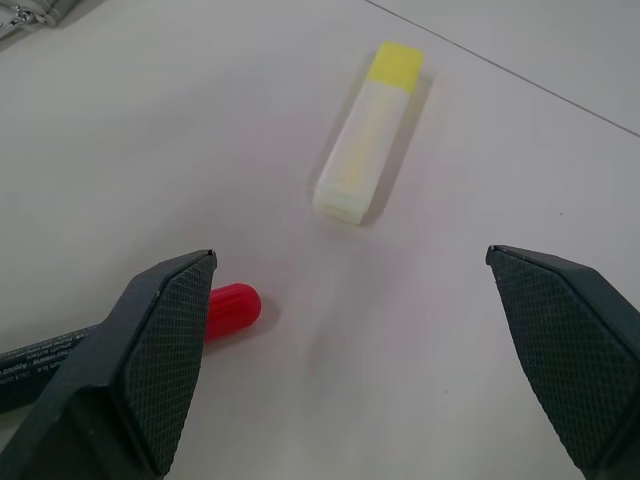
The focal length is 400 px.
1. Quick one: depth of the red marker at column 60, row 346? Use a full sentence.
From the look of it, the red marker at column 60, row 346 is 0.124 m from the camera.
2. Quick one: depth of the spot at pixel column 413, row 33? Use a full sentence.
From the look of it, the spot at pixel column 413, row 33 is 0.258 m from the camera.
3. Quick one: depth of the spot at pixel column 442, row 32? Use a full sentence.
From the look of it, the spot at pixel column 442, row 32 is 0.259 m from the camera.
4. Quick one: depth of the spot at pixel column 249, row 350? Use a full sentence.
From the look of it, the spot at pixel column 249, row 350 is 0.139 m from the camera.
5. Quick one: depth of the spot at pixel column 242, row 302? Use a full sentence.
From the look of it, the spot at pixel column 242, row 302 is 0.129 m from the camera.
